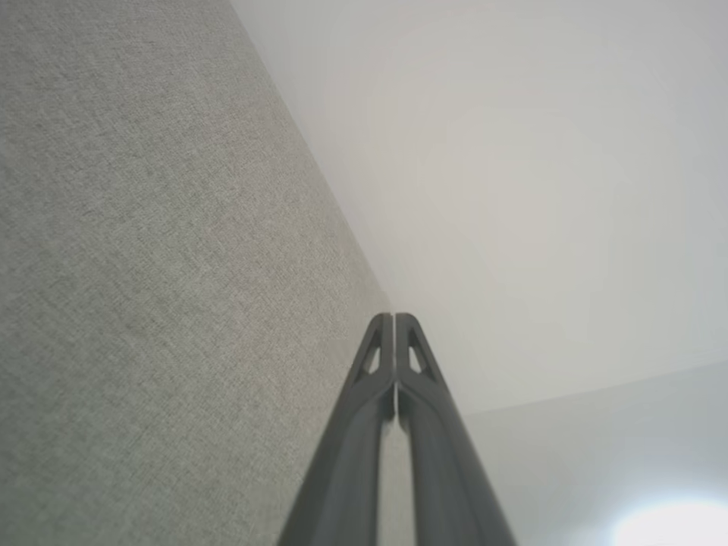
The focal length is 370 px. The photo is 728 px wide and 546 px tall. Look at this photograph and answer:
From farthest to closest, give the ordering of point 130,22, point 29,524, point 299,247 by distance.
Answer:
point 299,247 > point 130,22 > point 29,524

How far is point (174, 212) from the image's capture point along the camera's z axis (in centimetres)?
20.5

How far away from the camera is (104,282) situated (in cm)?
16.6

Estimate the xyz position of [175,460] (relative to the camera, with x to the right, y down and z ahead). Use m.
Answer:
(-0.083, 0.083, 0.173)

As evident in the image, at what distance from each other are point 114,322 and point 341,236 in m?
0.245

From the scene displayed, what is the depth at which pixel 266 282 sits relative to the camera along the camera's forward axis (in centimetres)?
25.3

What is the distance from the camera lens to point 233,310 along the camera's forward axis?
0.223 metres

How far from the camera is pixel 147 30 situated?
0.748ft

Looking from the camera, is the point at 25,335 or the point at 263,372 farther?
the point at 263,372

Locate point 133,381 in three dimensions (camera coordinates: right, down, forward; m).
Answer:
(-0.098, 0.046, 0.167)

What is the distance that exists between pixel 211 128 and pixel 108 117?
74mm

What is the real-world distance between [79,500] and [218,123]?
221 millimetres

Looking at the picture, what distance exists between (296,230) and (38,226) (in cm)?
17.3

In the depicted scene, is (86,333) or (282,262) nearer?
(86,333)

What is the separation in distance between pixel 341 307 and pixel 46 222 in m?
0.216

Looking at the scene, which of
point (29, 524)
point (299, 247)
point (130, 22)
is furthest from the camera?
point (299, 247)

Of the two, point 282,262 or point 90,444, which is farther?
point 282,262

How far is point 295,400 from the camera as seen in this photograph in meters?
0.245

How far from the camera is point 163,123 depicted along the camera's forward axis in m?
0.216

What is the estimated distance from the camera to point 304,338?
0.890 ft

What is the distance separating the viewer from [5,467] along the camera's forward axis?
0.417 ft

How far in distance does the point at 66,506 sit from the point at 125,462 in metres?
0.022

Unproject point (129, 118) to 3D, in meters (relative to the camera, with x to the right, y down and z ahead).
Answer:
(-0.120, -0.079, 0.196)
